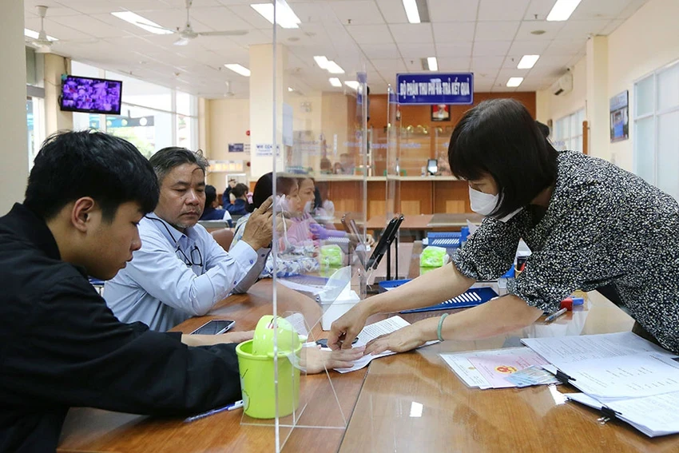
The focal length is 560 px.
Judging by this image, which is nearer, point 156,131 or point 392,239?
point 392,239

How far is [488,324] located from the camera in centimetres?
127

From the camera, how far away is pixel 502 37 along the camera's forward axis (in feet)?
26.4

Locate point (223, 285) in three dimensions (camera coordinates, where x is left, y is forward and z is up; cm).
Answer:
(38, 184, -19)

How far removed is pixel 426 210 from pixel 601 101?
3669 mm

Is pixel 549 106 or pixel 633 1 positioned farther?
pixel 549 106

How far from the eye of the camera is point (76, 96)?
9.10m

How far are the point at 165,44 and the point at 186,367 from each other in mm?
8283

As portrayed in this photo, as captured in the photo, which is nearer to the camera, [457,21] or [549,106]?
[457,21]

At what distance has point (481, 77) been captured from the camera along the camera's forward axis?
1121 centimetres

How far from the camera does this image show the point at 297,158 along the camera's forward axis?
1263 mm

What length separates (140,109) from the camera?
1227 cm

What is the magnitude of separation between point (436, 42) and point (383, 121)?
4.83 m

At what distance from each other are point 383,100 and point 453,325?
12.6 metres

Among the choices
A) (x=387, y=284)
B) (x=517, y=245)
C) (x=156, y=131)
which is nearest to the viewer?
(x=517, y=245)

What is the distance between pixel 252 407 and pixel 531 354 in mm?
689

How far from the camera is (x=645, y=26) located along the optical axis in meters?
6.71

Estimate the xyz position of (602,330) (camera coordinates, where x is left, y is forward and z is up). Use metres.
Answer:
(-0.73, 1.56, -0.29)

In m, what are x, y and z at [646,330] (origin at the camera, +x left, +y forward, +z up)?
(-0.72, 1.32, -0.24)

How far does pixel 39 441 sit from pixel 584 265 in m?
1.04

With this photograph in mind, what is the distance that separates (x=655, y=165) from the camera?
265 inches

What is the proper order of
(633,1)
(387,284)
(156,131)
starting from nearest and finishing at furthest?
(387,284) → (633,1) → (156,131)

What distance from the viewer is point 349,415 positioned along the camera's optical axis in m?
1.03
